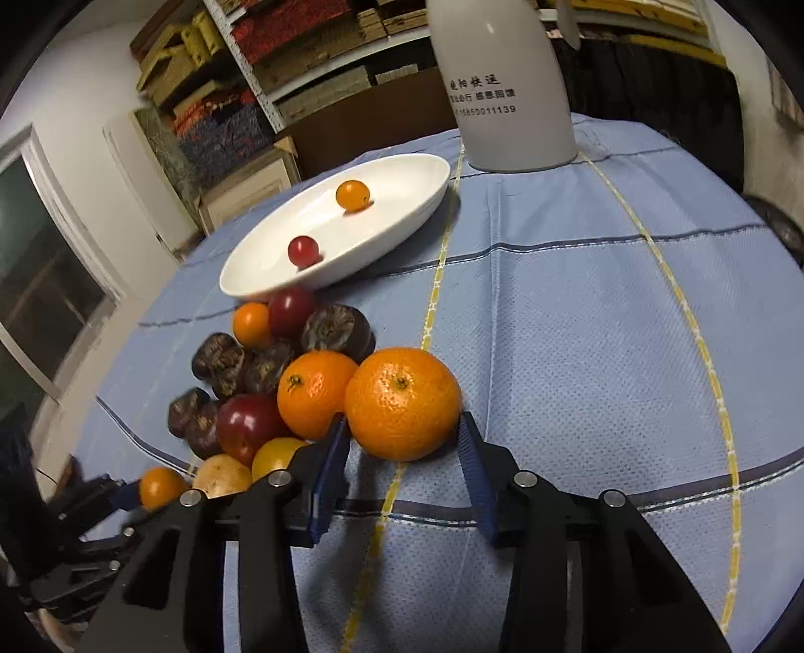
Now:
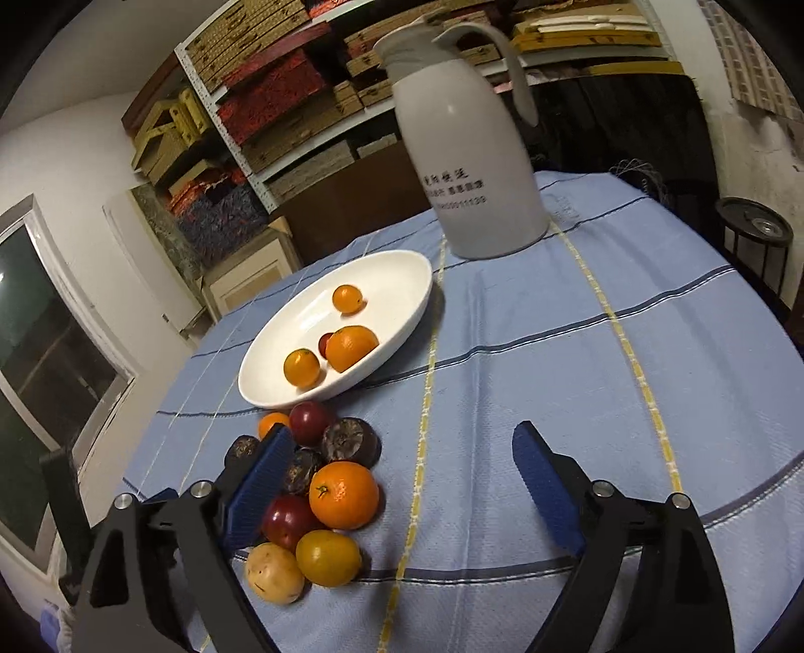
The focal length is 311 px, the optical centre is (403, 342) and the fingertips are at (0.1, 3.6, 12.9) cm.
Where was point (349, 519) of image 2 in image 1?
[325, 423]
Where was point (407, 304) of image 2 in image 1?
[418, 194]
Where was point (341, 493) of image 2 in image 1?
[317, 386]
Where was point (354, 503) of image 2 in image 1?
[333, 400]
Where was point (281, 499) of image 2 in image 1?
[243, 397]
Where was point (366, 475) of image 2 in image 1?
[353, 369]
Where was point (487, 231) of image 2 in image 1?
[511, 145]
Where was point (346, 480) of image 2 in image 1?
[326, 371]
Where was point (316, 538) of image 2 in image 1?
[279, 447]
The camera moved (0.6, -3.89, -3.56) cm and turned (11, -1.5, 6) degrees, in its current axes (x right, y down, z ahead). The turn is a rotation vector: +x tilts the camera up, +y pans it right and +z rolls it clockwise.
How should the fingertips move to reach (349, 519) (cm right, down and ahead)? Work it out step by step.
In image 1: (325, 423)
Lens distortion: too large to triangulate
Depth ≈ 15.6 cm
Right of the camera ≈ -3.1 cm
Down from the camera ≈ 10.2 cm
From the fingertips = (right, down, depth) − fingertips = (-3.1, 10.2, 15.6) − (0.1, 3.6, 12.9) = (-3.2, 6.6, 2.7) cm
Between the fingers? no
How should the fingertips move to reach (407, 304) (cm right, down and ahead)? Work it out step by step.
In image 1: (418, 194)
Lens distortion: too large to triangulate
Depth ≈ 33.0 cm
Right of the camera = (x − centre x) × depth ÷ focal length = (407 − 403) × 33.0 ÷ 311 = 0.4 cm
Down from the camera = (y − centre y) × depth ÷ focal length = (304 − 342) × 33.0 ÷ 311 = -4.0 cm
From the fingertips = (right, down, depth) − fingertips = (0.4, -4.0, 33.0) − (0.1, 3.6, 12.9) = (0.3, -7.6, 20.1) cm
Between the fingers? no
